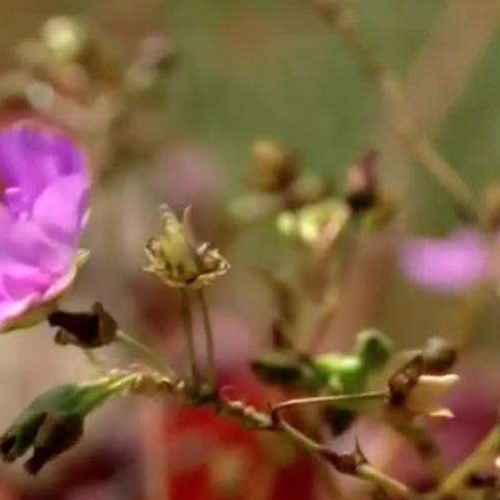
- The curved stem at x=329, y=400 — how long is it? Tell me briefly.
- Roughly 1.0 centimeters.
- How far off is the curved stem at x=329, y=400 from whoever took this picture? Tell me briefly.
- Its depth is about 19.4 centimeters.
